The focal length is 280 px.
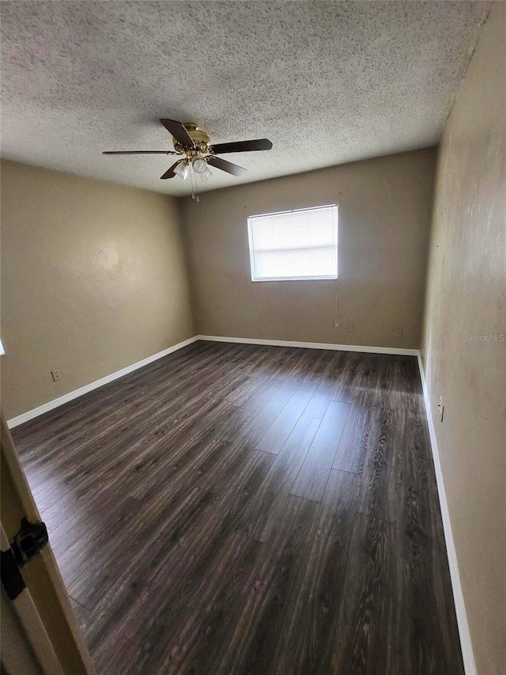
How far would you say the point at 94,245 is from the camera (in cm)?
354

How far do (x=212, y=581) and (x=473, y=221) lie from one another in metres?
2.08

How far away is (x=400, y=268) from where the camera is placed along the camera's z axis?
11.8 feet

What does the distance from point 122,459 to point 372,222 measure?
12.4 ft

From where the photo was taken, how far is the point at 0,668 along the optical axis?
1.34 feet

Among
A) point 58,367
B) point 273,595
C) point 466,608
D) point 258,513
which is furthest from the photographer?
point 58,367

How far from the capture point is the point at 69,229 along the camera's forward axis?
3.27 m

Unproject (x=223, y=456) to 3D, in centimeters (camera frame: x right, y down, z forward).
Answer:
(-23, 92, 219)

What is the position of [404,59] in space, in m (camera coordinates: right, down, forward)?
(0.85, -1.56, 1.59)

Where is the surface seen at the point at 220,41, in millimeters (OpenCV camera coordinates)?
(-159, -1437, 1374)

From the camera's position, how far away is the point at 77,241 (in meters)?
3.35

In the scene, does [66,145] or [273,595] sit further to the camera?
[66,145]

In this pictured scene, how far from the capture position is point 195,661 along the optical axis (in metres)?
1.08

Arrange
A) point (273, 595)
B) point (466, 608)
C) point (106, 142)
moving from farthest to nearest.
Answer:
point (106, 142) → point (273, 595) → point (466, 608)

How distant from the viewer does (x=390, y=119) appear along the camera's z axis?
2.35 metres

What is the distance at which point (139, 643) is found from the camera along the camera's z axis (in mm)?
1144

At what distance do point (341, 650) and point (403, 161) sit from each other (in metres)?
4.19

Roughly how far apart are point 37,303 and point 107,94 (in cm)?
221

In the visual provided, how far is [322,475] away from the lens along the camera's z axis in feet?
6.32

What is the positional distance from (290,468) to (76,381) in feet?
9.31

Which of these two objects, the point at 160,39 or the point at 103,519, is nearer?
the point at 160,39

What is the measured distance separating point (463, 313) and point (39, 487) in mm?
2908

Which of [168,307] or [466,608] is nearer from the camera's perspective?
[466,608]
